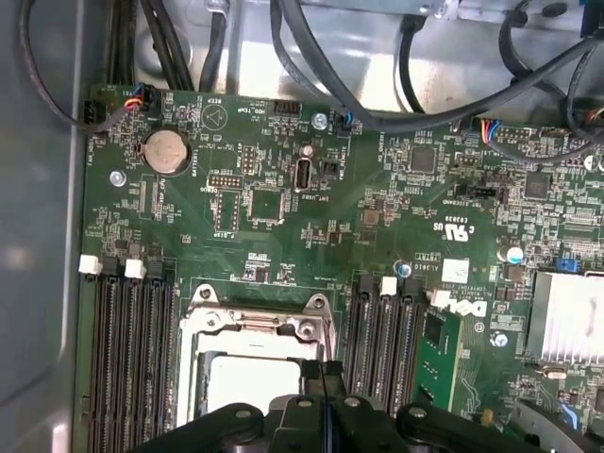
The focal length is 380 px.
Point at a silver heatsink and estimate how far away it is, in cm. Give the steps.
Location: (567, 316)
Edge pixels: (564, 361), (571, 275)
Span in the image = sqrt((571 - 564)^2 + (361 - 275)^2) = 86 px
True span: about 4.1 cm
Distance = focal length * true span / span in the image = 380 * 4.1 / 86 = 18.1 cm
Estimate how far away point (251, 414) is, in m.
0.103
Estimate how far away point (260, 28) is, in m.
0.190
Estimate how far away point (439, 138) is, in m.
0.181
